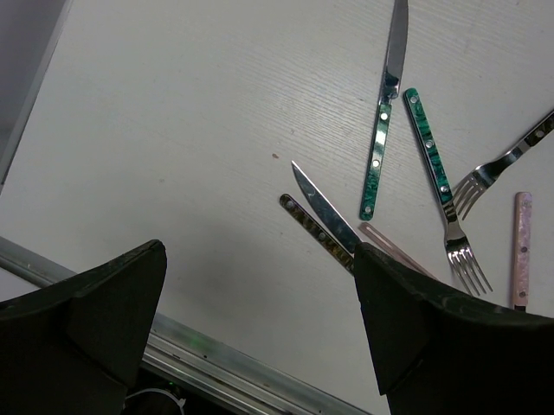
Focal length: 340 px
1. Is the dark patterned handle at (x=412, y=99) left or right of the robot hand?
A) left
B) right
B
2. Which way is the pink-handled knife at (x=524, y=201) from the fingertips, left or right, and how far?
A) right by 10.1 inches
B) left by 10.1 inches
A
3. Report the depth value at the pink-handled knife at (x=524, y=201).
A) 13.2 inches
B) 26.9 inches
A
4. How far should the hand move laterally to line up with the teal-handled knife at (x=393, y=69)?
A) right by 4.9 inches
B) left by 4.9 inches
A
5. In the direction the gripper is pointing, how far off is the dark patterned handle at (x=412, y=99)?
A) 8.2 inches
B) 17.8 inches
C) 3.8 inches
A
